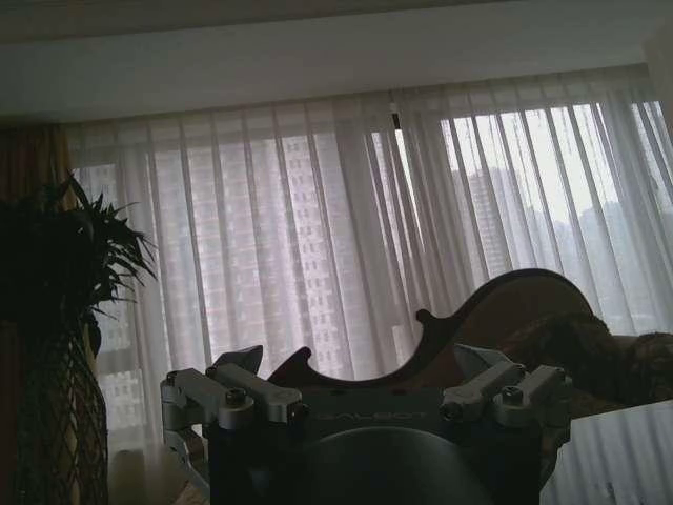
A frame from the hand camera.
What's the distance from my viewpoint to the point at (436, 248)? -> 2.51 metres.
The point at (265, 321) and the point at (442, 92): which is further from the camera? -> The point at (442, 92).
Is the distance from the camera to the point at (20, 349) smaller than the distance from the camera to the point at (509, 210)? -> Yes.
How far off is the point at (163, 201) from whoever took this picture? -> 2.39 metres.
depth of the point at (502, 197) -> 2.61 metres.
